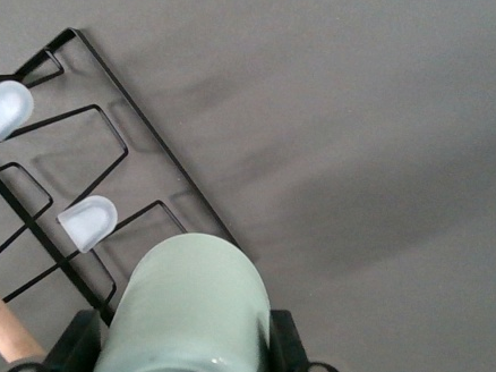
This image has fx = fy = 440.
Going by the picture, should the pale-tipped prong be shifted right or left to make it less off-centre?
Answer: right
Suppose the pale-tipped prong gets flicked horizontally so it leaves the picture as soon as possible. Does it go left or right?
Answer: left
